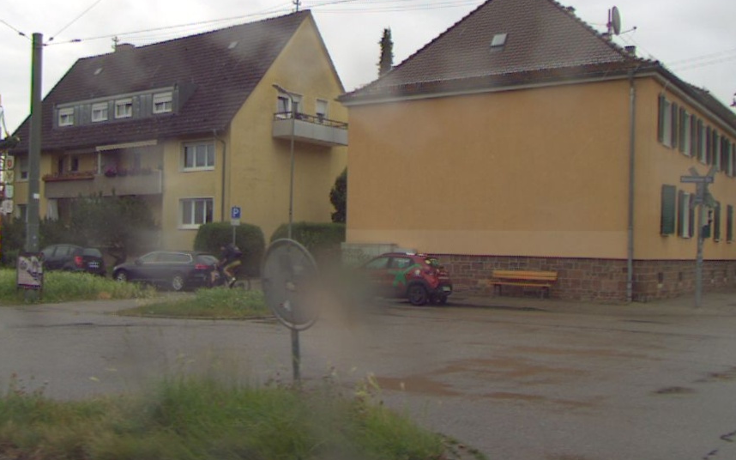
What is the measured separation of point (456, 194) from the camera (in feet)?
98.0

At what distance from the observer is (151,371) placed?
5860 millimetres

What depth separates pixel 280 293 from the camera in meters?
6.52

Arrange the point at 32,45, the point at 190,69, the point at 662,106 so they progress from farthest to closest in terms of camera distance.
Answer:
the point at 190,69
the point at 662,106
the point at 32,45

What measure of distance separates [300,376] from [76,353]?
4.84 m

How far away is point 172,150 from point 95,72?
12416mm

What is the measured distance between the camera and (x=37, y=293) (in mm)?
20101

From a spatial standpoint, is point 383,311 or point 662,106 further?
point 662,106

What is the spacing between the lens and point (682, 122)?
106 feet

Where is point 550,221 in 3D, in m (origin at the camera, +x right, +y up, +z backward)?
(5.62, 0.24, -28.41)

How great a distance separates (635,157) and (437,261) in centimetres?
688

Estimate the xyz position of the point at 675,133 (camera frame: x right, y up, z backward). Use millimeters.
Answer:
(10029, 3091, -30787)

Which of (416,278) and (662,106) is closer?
(416,278)

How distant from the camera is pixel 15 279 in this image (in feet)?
66.1

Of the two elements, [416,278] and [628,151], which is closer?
[416,278]

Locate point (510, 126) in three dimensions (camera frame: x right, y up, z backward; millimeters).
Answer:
(4504, 3232, -29007)

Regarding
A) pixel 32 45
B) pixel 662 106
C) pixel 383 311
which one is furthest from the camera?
pixel 662 106

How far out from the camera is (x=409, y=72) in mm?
31161

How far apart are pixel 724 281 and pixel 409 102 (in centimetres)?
1593

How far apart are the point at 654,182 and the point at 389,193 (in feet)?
27.5

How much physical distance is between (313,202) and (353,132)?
47.6 feet

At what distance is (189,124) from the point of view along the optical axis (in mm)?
40138

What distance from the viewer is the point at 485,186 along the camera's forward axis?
2940cm
